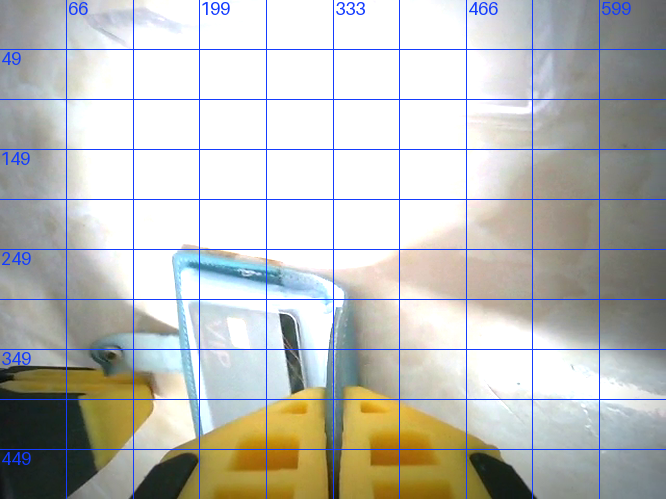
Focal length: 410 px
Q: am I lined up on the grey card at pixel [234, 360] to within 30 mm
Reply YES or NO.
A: NO
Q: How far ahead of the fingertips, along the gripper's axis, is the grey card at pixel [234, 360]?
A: Still 57 mm.
